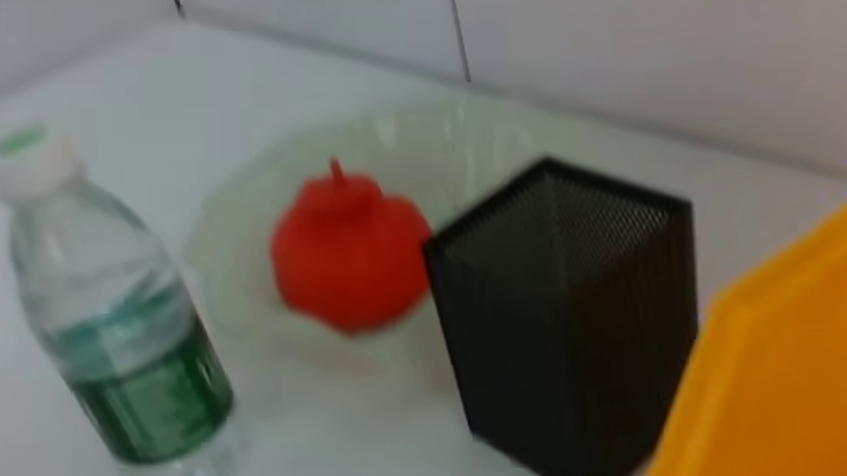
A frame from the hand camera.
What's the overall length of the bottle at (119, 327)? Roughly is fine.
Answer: about 160 millimeters
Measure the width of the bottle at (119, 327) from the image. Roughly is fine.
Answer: about 60 millimeters
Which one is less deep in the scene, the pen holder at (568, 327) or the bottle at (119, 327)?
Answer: the pen holder
